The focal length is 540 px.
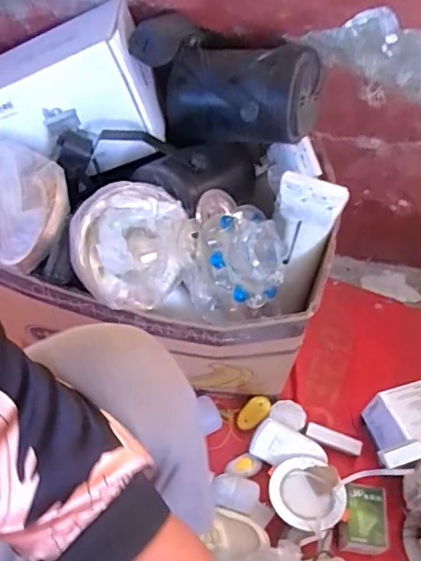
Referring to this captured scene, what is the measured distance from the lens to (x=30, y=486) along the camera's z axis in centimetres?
27.1

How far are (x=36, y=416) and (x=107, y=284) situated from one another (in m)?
0.324

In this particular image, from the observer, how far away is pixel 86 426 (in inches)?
11.88

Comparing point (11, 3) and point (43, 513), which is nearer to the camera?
point (43, 513)

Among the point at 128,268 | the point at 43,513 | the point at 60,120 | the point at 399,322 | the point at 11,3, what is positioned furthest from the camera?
the point at 399,322

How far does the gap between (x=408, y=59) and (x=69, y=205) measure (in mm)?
440

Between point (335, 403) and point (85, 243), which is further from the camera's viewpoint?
point (335, 403)

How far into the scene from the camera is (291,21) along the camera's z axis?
2.294 feet

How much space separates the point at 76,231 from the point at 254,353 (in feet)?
0.885

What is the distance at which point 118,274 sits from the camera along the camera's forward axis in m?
0.597

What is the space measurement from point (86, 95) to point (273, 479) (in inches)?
22.00

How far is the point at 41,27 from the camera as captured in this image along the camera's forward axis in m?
0.754

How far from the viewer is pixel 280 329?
2.141 feet

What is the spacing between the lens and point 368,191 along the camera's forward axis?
35.18 inches

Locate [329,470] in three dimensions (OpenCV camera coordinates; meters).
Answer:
(0.162, 0.270, 0.751)

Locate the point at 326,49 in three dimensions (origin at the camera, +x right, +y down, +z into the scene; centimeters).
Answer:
(13.1, -26.8, 72.5)

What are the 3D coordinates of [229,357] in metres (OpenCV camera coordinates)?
(0.021, 0.105, 0.703)

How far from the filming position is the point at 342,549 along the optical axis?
72.6 cm

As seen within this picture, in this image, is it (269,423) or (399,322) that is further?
(399,322)

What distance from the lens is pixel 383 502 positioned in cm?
73.7

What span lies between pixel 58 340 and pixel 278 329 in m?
0.331

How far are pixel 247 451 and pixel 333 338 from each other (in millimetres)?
262

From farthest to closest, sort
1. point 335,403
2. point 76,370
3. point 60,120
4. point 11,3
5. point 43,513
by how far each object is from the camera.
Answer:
point 335,403
point 11,3
point 60,120
point 76,370
point 43,513
